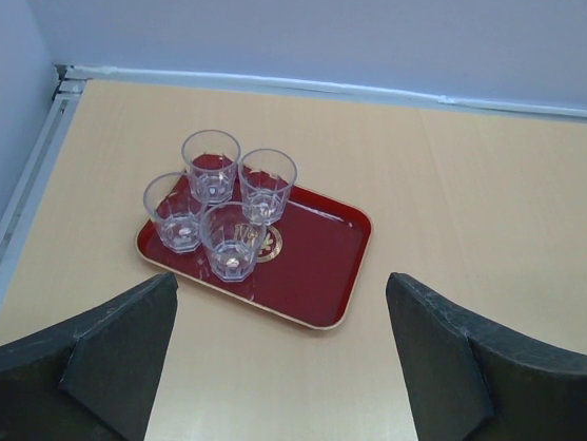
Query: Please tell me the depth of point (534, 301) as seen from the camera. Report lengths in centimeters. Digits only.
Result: 48
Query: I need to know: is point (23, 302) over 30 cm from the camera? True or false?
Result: True
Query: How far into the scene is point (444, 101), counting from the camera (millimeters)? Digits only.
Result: 682
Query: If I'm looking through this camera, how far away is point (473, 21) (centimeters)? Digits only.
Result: 59
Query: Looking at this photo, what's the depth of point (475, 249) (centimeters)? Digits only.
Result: 51
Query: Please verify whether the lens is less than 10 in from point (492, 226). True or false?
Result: False
